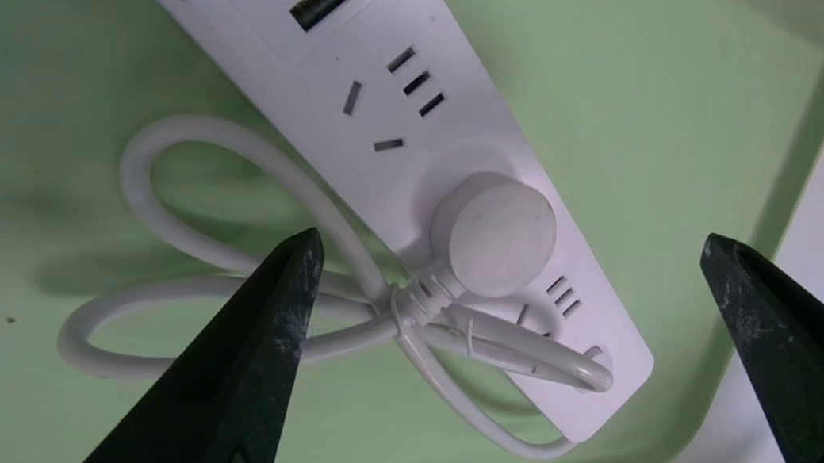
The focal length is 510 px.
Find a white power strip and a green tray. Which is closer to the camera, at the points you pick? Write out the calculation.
White power strip: at (367, 82), depth ≈ 11.5 cm
Green tray: at (671, 74), depth ≈ 19.6 cm
Depths: 11.5 < 19.6
Closer: white power strip
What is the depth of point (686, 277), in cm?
24.7
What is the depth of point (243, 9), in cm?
10.0
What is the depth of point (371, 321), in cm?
13.2
